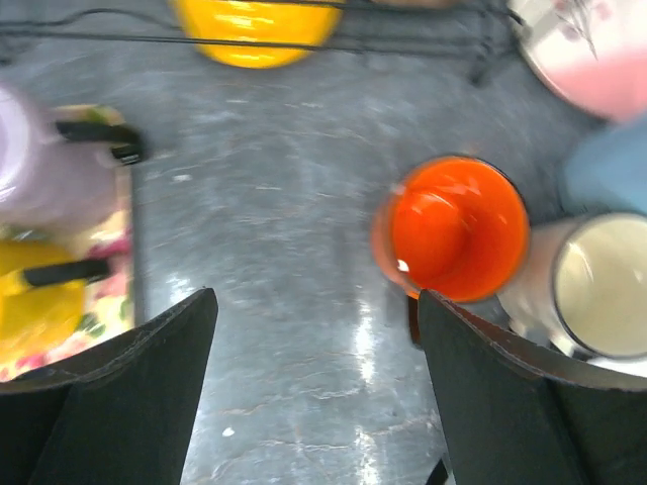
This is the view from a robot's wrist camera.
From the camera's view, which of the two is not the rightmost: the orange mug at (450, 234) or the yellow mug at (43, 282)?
the yellow mug
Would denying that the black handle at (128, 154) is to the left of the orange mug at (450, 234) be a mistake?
yes
